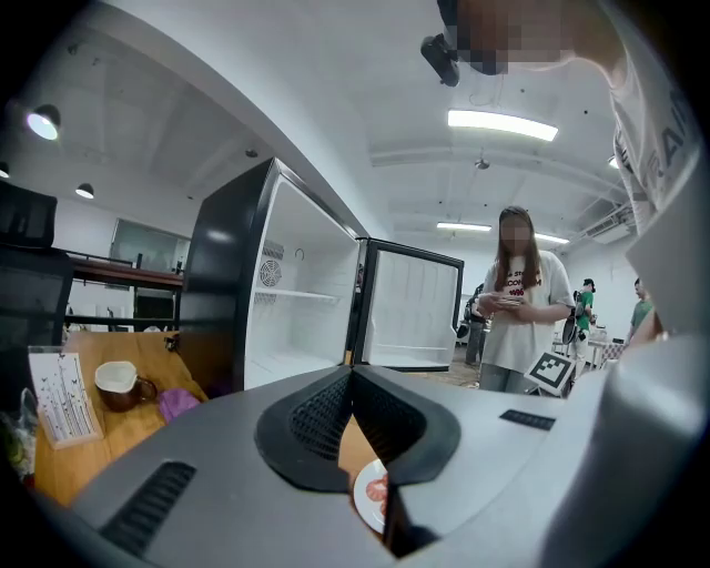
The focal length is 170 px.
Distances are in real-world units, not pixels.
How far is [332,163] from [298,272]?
1.704 metres

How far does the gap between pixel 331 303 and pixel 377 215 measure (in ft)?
10.768

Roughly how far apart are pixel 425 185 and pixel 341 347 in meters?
3.713

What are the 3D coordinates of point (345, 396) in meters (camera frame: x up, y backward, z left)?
(-0.070, -0.094, 0.004)

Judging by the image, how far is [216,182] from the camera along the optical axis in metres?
2.759

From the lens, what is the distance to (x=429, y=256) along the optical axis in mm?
597

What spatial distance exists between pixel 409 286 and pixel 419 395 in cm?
55.3

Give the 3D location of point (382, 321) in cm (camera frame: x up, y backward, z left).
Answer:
(-12.7, -56.9, -10.4)

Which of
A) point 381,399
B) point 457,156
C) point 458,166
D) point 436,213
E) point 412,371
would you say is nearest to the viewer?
point 381,399

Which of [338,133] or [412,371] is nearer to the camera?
[412,371]

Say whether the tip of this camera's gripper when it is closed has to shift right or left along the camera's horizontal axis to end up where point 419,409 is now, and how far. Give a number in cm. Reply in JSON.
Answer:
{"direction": "right", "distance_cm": 1.9}

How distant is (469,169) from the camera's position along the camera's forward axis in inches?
90.36

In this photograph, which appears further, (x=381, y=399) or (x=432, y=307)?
(x=432, y=307)

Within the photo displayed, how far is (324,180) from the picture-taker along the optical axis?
5.221ft

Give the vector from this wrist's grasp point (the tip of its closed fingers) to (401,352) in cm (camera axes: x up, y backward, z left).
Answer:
(-19.3, -46.4, -17.0)

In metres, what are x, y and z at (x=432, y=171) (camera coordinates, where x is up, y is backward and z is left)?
(2.126, -2.625, -1.496)

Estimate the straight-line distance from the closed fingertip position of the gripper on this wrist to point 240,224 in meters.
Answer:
0.269

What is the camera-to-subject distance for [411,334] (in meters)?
0.584

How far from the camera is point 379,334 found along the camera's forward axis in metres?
0.567

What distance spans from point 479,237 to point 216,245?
5565 mm

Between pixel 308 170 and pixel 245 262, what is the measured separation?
1662 millimetres

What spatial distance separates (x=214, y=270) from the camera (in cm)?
25.4

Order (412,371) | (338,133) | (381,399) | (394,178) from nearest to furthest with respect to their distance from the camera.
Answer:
1. (381,399)
2. (412,371)
3. (338,133)
4. (394,178)

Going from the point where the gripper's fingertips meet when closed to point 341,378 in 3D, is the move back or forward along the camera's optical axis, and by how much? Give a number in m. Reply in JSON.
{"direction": "back", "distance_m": 0.018}

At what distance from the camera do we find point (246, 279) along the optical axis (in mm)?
221

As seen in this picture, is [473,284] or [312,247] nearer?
[312,247]

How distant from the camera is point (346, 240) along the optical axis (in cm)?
53.7
